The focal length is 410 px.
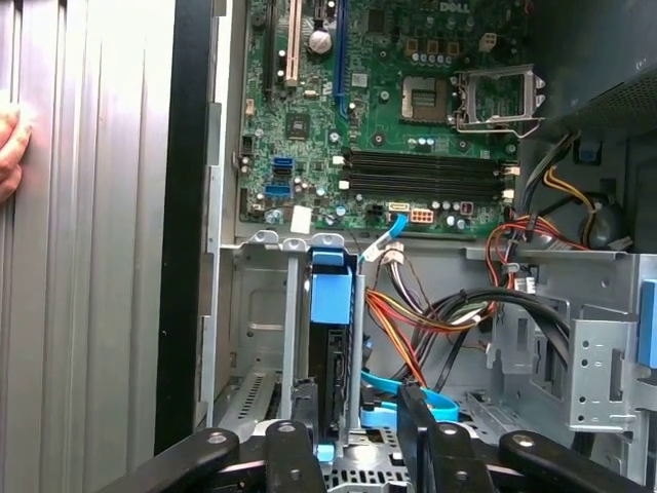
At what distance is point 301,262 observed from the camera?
0.223m

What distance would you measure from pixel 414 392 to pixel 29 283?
14.89 inches

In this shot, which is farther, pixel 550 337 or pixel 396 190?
pixel 396 190

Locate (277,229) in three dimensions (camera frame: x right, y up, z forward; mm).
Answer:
(-44, 19, 357)

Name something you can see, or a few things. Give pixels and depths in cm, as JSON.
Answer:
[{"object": "metal drive cage", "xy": [258, 309], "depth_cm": 37.1}, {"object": "motherboard", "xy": [390, 154], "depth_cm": 35.1}, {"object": "disk", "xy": [331, 375], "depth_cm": 22.1}]

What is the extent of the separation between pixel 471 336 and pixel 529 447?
288 millimetres

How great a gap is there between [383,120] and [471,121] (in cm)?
7.7

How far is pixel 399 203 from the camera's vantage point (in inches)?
13.80

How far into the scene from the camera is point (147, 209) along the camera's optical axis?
0.370 meters

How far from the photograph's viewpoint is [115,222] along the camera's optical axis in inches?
14.57

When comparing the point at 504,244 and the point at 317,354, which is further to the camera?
the point at 504,244

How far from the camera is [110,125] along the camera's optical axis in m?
0.369

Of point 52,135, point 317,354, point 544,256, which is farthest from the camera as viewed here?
point 52,135

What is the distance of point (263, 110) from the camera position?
35.4cm

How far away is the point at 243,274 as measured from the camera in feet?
1.214

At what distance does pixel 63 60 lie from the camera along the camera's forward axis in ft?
1.207

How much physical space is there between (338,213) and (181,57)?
183 millimetres

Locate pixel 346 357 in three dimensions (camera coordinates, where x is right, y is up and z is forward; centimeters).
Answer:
(1.0, -5.8, 22.4)
